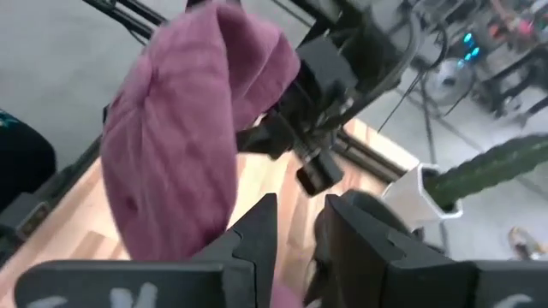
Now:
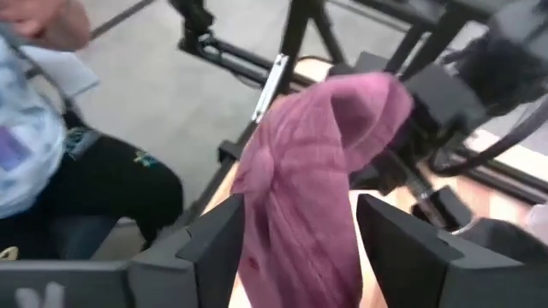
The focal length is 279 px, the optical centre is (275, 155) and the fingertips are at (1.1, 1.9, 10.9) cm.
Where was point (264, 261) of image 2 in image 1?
[140, 190]
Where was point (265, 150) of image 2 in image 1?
[145, 56]
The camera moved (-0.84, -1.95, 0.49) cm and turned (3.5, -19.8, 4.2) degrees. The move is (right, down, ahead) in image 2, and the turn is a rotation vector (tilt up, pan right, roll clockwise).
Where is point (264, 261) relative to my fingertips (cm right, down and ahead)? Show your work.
In image 1: (140, 190)
Lens distortion: small
With the camera's turn undone = (140, 190) rotated by (-3.5, 19.8, -4.2) degrees = (248, 209)
Disparity in y = 209 - 261 = -52 px
Pixels from centre = 209 - 155 = 54 px
Depth = (focal length × move down - pixels from centre × move ahead) / disparity = (279 × (-1.95) - 54 × 0.49) / (-52) = (-544.05 - 26.46) / (-52) = -570.51 / (-52) = 11.0 cm
Right of the camera = (x - centre x) × depth / focal length = (264 - 275) × 11.0 / 279 = -0.4 cm
Down from the camera = (y - centre y) × depth / focal length = (261 - 155) × 11.0 / 279 = 4.2 cm
From the fingertips = (right, down, depth) - fingertips = (-0.4, 4.2, 11.0) - (1.1, 1.9, 10.9) = (-1.5, 2.3, 0.1) cm
Would the fingertips close on that exact spot? no
